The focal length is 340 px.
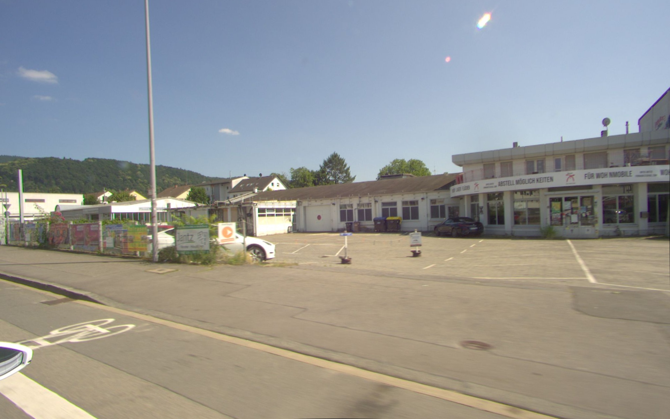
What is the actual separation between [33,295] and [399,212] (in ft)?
100

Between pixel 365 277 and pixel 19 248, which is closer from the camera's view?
pixel 365 277

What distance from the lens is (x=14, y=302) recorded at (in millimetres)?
6623

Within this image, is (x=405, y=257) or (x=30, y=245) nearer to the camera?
(x=405, y=257)

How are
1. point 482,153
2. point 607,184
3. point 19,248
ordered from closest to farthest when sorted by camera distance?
1. point 19,248
2. point 607,184
3. point 482,153

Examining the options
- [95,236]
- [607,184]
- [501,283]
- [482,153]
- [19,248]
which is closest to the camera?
[501,283]

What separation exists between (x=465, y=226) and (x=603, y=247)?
852 centimetres

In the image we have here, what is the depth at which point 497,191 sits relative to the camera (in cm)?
2296

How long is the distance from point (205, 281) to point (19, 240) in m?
16.6

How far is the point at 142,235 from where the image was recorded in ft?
37.0

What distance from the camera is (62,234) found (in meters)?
14.7

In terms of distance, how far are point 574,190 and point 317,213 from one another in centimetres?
2598

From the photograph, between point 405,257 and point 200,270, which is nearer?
point 200,270

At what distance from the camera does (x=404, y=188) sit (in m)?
37.0

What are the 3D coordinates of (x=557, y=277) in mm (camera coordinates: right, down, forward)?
(5821, 1546, 8982)

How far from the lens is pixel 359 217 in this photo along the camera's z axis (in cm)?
3732

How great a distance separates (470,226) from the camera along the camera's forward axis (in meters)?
22.9

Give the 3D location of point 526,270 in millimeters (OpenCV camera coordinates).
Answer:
(5682, 1565, 10210)

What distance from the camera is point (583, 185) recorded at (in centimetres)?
1968

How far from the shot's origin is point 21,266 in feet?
33.7

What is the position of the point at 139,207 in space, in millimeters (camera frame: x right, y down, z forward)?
(-35719, -1468, 62404)

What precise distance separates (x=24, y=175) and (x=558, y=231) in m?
47.5

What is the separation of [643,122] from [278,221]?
40.6 m
